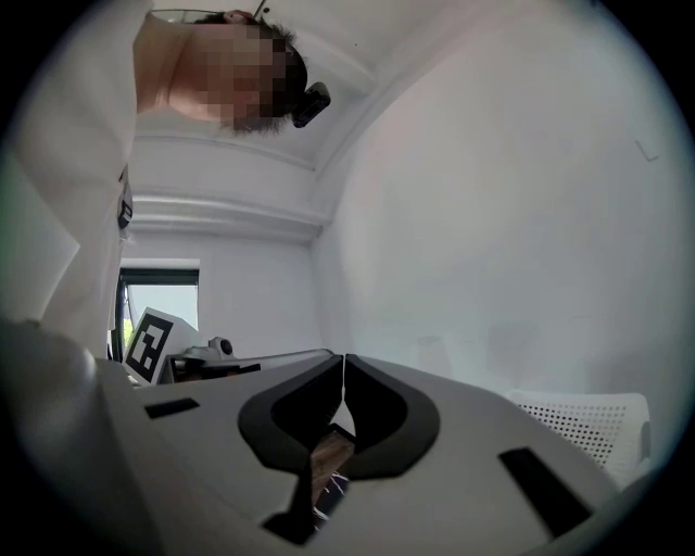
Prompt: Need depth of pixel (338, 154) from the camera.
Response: 141.4 centimetres.

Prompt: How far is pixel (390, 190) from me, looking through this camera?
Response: 91.2 centimetres.

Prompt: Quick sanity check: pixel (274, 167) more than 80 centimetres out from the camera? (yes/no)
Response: Yes.

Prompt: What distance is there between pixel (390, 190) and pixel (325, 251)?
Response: 81.9 centimetres.

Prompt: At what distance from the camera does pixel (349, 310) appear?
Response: 122.4 centimetres.

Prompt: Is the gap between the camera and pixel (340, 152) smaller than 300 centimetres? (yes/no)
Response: Yes.

